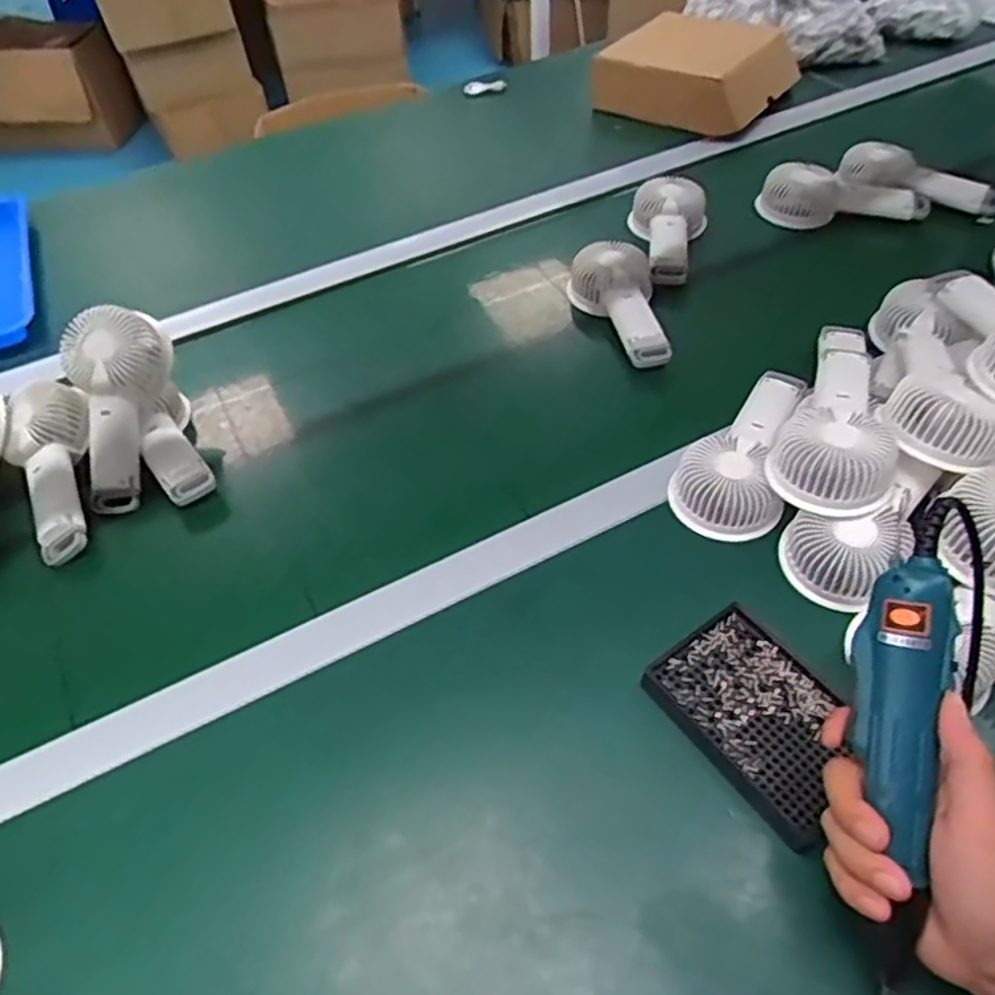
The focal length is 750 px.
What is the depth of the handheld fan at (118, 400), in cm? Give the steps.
Edge pixels: (91, 307), (134, 510)
Physical size ≈ 18.4 cm
Size in the image = sqrt((134 - 91)^2 + (510 - 307)^2) = 208 px
Distance from the camera = focal length * physical size / size in the image = 750 * 18.4 / 208 = 66.3 cm
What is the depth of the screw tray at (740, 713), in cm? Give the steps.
Edge pixels: (654, 661), (821, 841)
Physical size ≈ 16.2 cm
Size in the image = sqrt((821 - 654)^2 + (841 - 661)^2) = 246 px
Distance from the camera = focal length * physical size / size in the image = 750 * 16.2 / 246 = 49.4 cm
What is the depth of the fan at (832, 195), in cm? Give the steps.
Edge pixels: (754, 201), (928, 200)
Physical size ≈ 21.1 cm
Size in the image = sqrt((928 - 754)^2 + (201 - 200)^2) = 174 px
Distance from the camera = focal length * physical size / size in the image = 750 * 21.1 / 174 = 90.9 cm
